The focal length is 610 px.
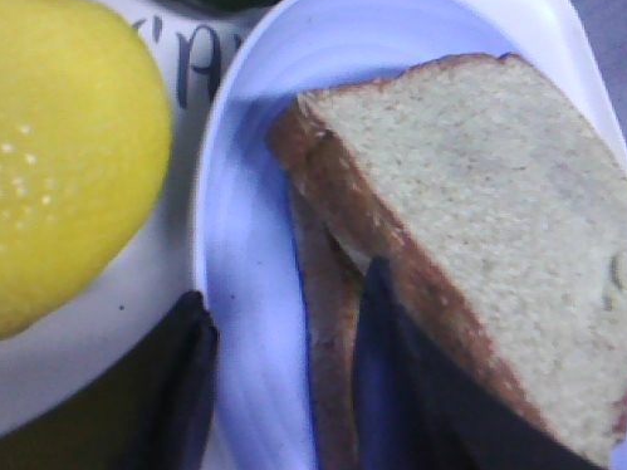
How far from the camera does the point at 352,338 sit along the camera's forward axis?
17.2 centimetres

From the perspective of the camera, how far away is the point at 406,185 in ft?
0.525

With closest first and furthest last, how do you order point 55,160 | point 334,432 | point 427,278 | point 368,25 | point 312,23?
point 55,160, point 427,278, point 334,432, point 312,23, point 368,25

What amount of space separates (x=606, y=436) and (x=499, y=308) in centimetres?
4.0

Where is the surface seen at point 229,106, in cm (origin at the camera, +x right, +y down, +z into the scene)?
(-2.3, -3.6, 16.9)

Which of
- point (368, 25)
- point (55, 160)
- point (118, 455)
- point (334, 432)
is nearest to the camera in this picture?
point (118, 455)

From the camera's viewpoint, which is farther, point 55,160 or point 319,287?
point 319,287

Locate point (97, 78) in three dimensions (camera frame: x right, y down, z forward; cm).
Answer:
(-4.1, -3.0, 11.5)

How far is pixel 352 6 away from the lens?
0.214 m

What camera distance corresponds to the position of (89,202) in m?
0.114

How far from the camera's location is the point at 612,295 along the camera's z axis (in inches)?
7.45

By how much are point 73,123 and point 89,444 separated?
63 millimetres

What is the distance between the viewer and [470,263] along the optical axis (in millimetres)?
158

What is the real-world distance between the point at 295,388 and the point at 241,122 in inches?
3.17

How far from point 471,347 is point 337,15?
12.4 centimetres

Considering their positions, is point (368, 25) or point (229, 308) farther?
point (368, 25)

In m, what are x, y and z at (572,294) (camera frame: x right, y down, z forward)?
(0.072, 0.017, 0.176)

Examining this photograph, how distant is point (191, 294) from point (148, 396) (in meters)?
0.040

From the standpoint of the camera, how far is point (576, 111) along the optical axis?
0.245 meters

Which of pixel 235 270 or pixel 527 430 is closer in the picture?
pixel 527 430

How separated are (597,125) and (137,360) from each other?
34.3 cm

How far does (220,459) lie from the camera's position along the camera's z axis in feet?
0.554

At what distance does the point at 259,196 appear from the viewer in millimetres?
191
